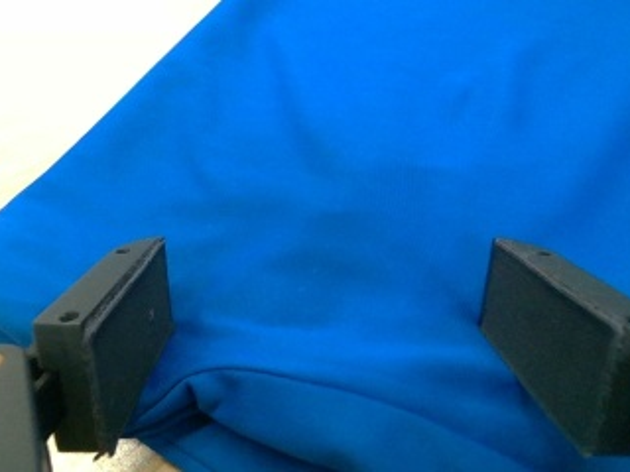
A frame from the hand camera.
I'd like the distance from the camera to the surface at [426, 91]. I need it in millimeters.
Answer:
140 millimetres
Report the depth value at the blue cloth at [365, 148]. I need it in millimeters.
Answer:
121 millimetres
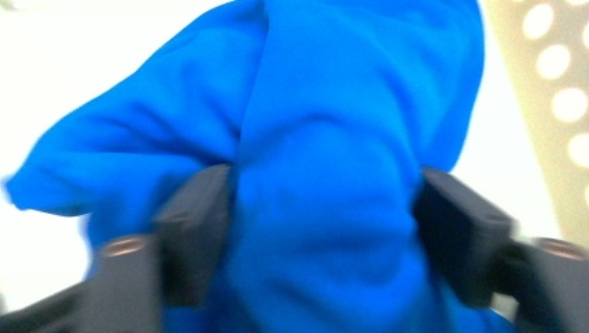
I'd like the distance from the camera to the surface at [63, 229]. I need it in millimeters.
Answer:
110 millimetres
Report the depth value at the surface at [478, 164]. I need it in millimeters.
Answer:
112 millimetres
